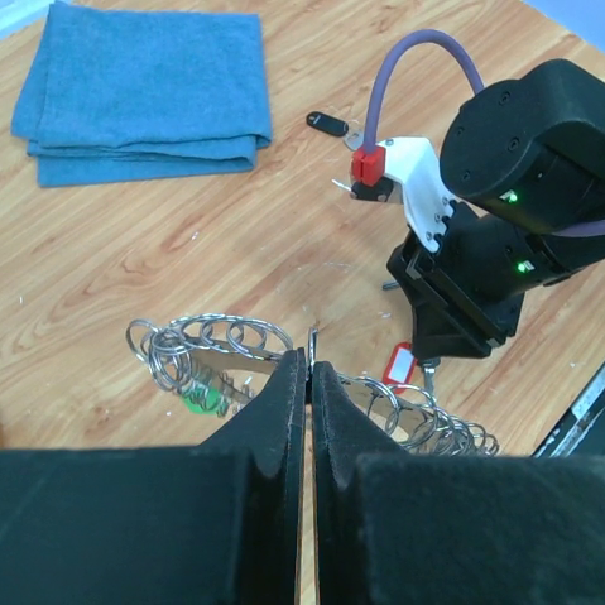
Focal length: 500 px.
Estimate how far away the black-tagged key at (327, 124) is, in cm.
54.7
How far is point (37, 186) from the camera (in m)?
0.486
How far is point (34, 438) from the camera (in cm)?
39.6
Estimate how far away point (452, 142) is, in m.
0.243
